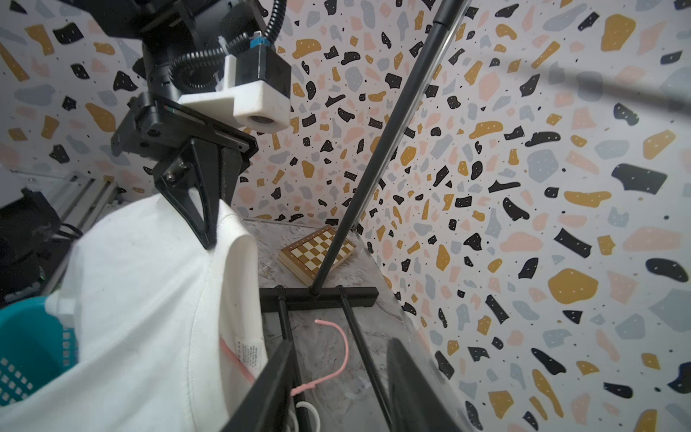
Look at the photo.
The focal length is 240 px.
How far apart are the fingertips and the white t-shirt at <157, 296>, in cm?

18 cm.

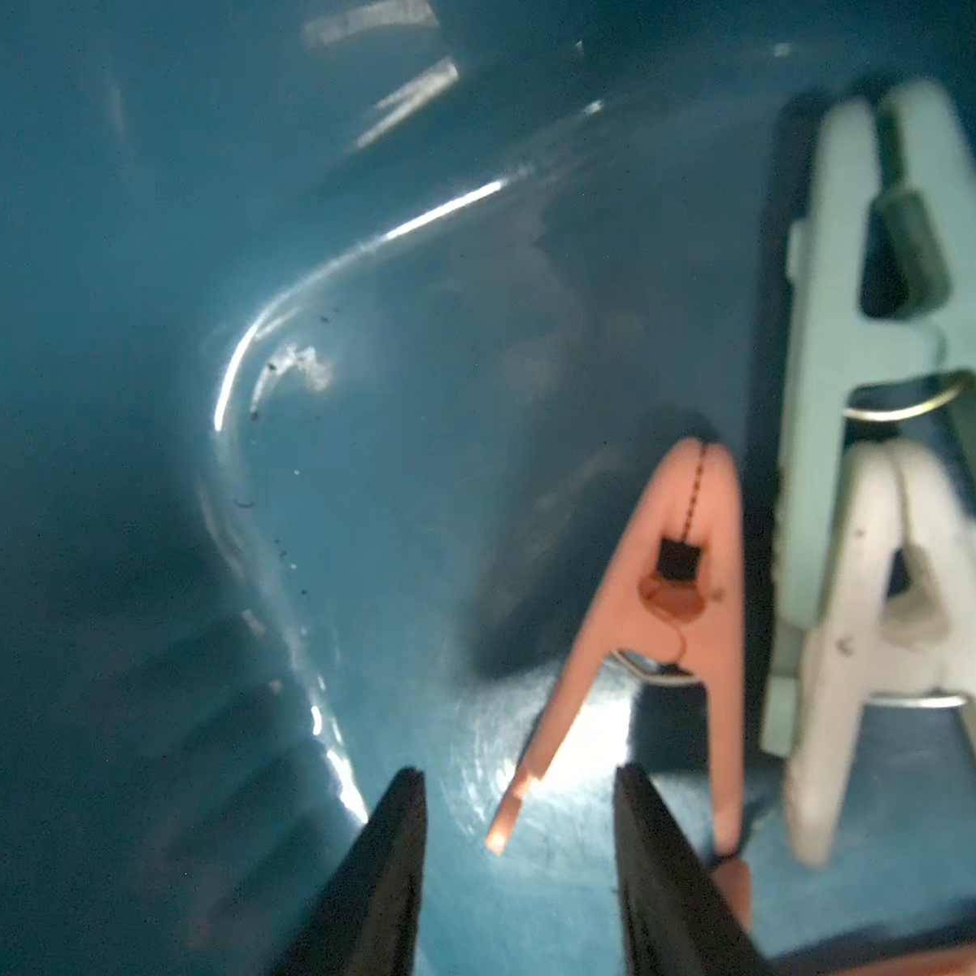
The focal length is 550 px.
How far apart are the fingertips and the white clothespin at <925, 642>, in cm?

7 cm.

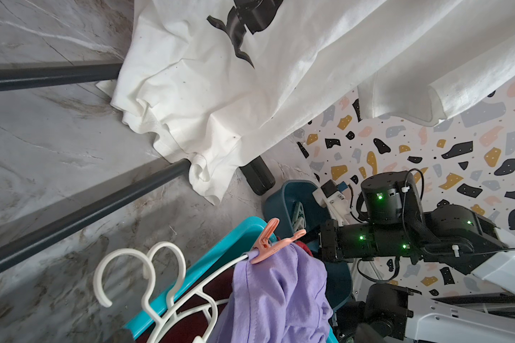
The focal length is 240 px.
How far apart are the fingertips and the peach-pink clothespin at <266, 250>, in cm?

17 cm.

